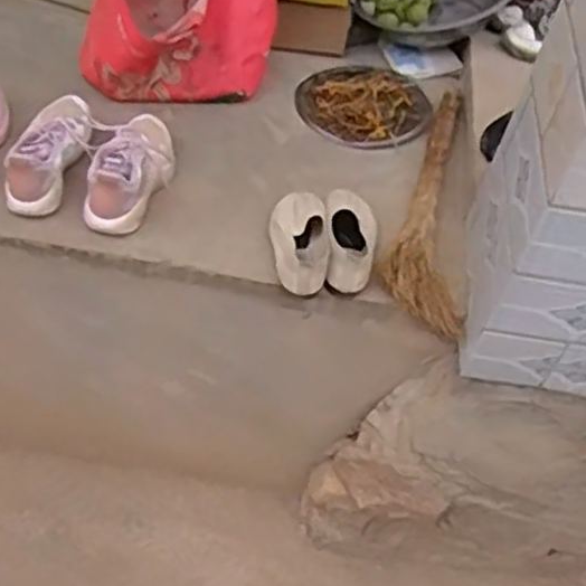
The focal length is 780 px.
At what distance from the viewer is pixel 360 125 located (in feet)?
5.37

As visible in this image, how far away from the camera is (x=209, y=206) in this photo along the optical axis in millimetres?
1393

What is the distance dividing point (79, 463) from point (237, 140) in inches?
29.78

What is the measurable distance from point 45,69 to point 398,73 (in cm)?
71.7

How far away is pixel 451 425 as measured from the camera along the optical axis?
1448 millimetres

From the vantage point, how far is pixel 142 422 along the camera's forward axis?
1577 millimetres

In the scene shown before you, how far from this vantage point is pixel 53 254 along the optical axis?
4.104ft

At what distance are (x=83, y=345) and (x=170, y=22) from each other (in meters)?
0.67

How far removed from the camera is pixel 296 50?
1626mm

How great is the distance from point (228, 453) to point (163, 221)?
0.52 metres

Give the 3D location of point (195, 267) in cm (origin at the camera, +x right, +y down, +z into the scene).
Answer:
(-16.0, -3.7, 124.7)

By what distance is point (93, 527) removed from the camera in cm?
155.8

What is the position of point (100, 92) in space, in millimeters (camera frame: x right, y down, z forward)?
(-383, -389, 1553)

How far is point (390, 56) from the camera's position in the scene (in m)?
1.69

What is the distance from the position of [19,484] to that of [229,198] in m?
0.76

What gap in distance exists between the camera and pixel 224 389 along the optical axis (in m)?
1.46

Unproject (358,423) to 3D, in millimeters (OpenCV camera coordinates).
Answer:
(121, 251, 1471)
